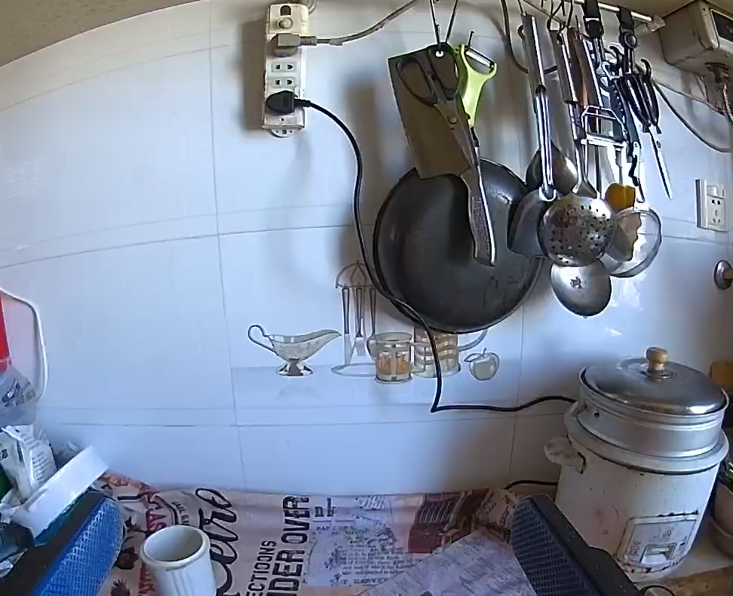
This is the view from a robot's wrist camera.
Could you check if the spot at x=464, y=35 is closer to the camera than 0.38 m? No.
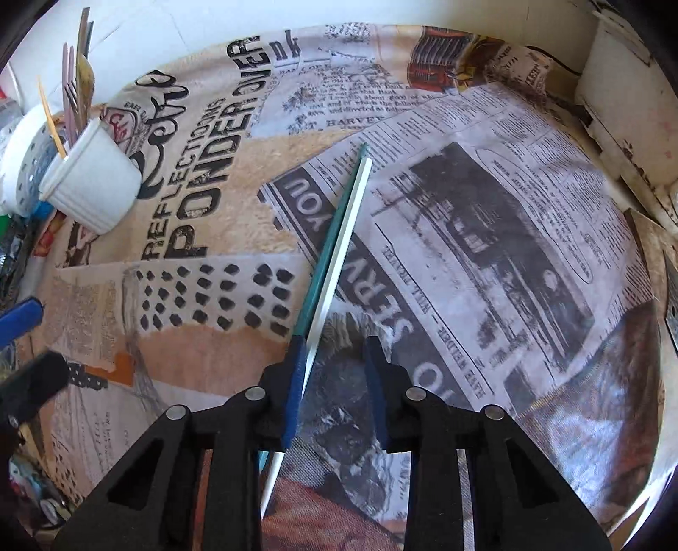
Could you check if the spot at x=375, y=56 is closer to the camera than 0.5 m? Yes.
